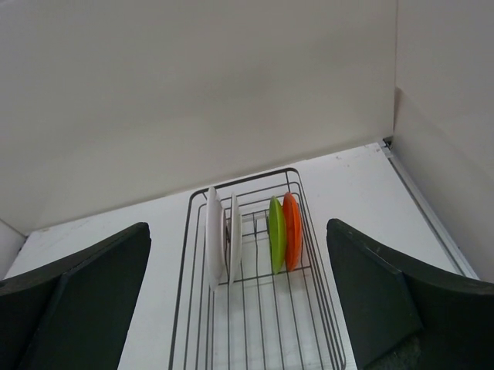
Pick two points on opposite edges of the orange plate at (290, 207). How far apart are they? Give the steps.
Actual span ≈ 13.2 cm
Opposite edges: (291, 194), (294, 268)
Apparent span = √((294 − 291)² + (268 − 194)²) = 74 px
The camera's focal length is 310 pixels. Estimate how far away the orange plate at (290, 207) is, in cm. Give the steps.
Depth = focal length × actual span / apparent span = 310 × 13.2 / 74 = 55.3 cm
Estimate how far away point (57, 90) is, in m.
0.670
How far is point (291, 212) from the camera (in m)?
0.540
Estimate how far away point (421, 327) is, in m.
0.067
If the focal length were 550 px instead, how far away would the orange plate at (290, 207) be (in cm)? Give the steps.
Depth = focal length × actual span / apparent span = 550 × 13.2 / 74 = 98.1 cm
